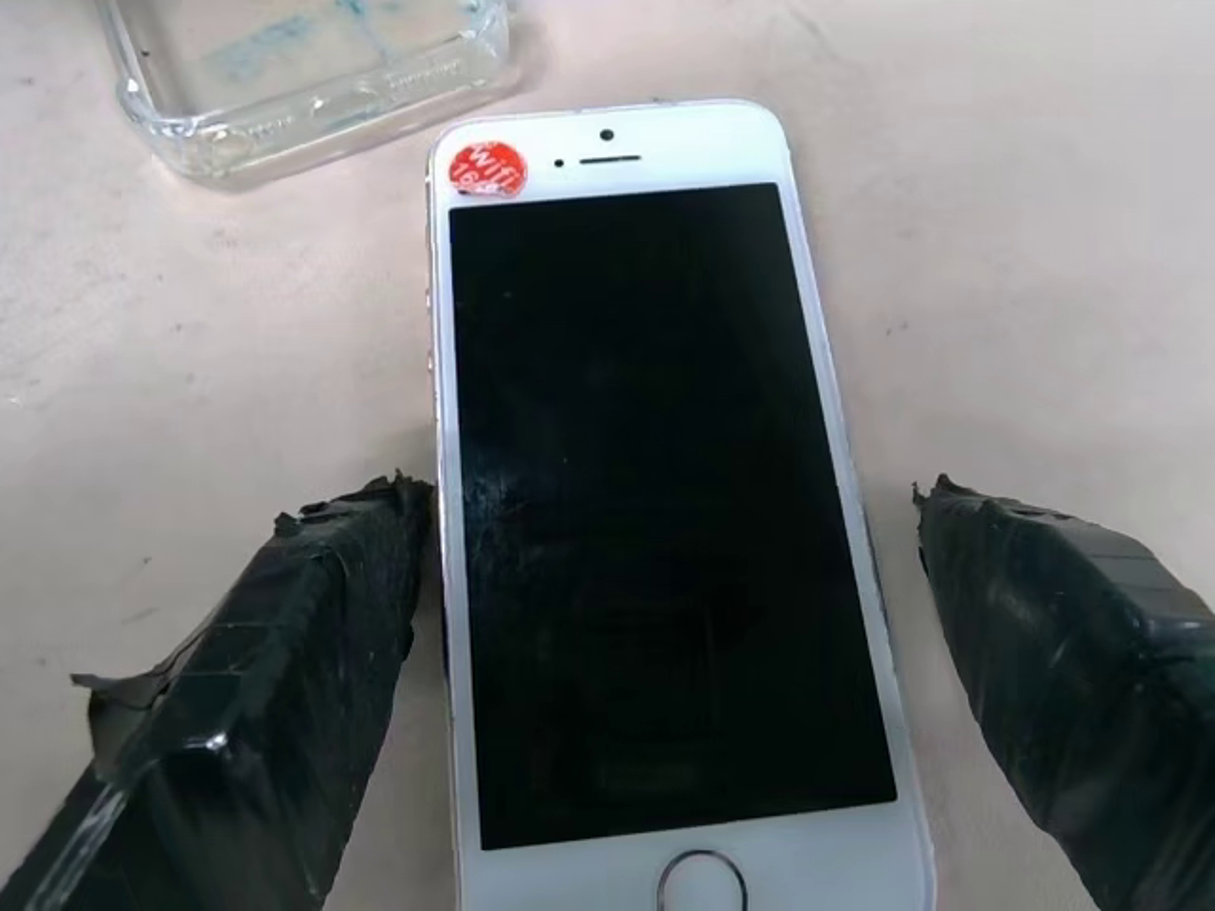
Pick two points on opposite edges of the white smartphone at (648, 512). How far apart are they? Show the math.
Real span ≈ 5.6 cm
Opposite edges: (441, 522), (860, 503)
Span in the image = √((860 − 441)² + (522 − 503)²) = 419 px
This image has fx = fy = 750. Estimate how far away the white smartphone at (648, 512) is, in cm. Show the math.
Depth = focal length × real span ÷ span in the image = 750 × 5.6 ÷ 419 = 10.0 cm
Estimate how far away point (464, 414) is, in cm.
10.3
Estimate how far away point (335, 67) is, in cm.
12.4
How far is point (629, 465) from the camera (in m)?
0.10
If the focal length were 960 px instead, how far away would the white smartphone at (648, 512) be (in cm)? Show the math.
Depth = focal length × real span ÷ span in the image = 960 × 5.6 ÷ 419 = 12.8 cm
